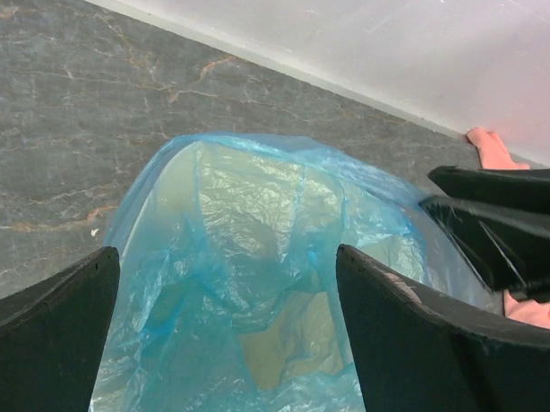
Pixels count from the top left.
* **fingers to the trash bag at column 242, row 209 forward along the tool axis:** 81 millimetres
* **sideways offset of the trash bag from fingertips:** 10 millimetres right
